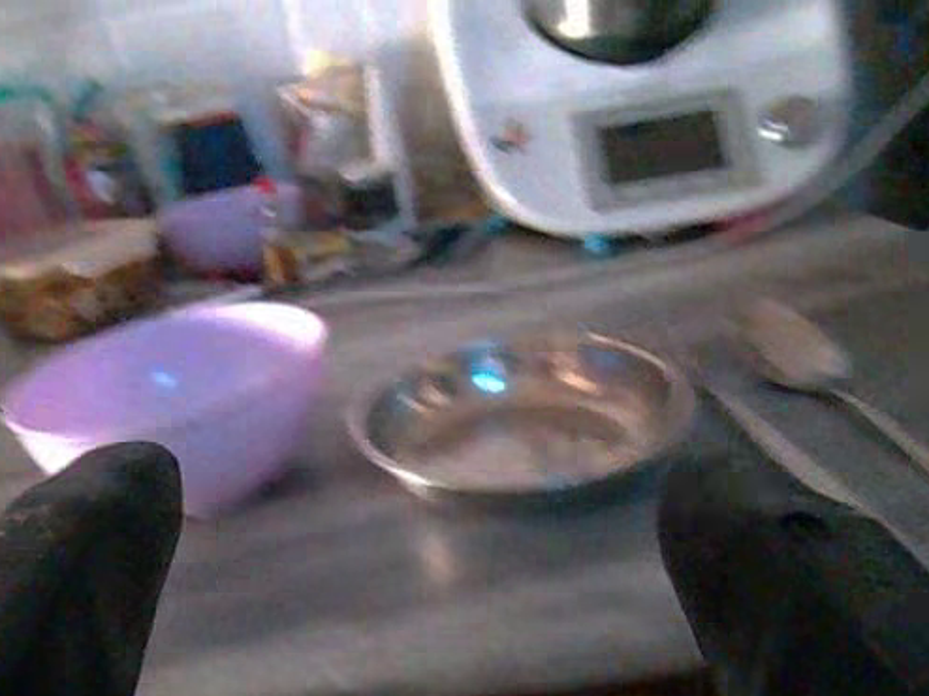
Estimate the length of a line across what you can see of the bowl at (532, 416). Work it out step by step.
Real size ≈ 14.8 cm
Endpoints: (348, 422), (692, 412)
Apparent size = √((692 − 348)² + (422 − 412)²) = 344 px
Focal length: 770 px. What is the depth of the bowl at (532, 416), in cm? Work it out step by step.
Distance = focal length × real size / apparent size = 770 × 14.8 / 344 = 33.1 cm
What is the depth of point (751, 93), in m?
0.545
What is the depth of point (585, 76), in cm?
56.6
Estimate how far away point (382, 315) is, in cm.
55.1
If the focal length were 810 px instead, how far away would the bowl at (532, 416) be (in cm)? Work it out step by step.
Distance = focal length × real size / apparent size = 810 × 14.8 / 344 = 34.8 cm
